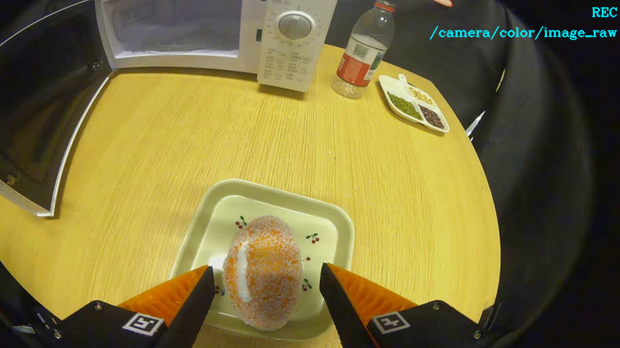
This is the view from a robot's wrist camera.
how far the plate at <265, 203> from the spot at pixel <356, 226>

The Euclidean distance from the plate at <265, 203> to the spot at pixel <356, 226> measures 10 centimeters.

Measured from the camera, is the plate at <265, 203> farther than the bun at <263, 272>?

yes

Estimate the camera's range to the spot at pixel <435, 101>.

The picture puts the spot at pixel <435, 101> at a depth of 47 centimeters.

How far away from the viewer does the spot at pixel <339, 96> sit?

The spot at pixel <339, 96> lies at roughly 35 centimeters from the camera.

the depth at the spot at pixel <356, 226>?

The estimated depth of the spot at pixel <356, 226> from the camera is 22 centimeters.

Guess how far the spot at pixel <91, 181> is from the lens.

The spot at pixel <91, 181> appears at a camera distance of 15 centimeters.

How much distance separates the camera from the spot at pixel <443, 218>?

The range from the camera to the spot at pixel <443, 218> is 27 centimeters.

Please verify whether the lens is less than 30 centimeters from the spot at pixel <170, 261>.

yes

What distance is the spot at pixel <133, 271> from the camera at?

Measured from the camera, the spot at pixel <133, 271> is 13 centimeters away.

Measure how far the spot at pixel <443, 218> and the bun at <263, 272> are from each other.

The distance from the spot at pixel <443, 218> to the bun at <263, 272> is 27 centimeters.

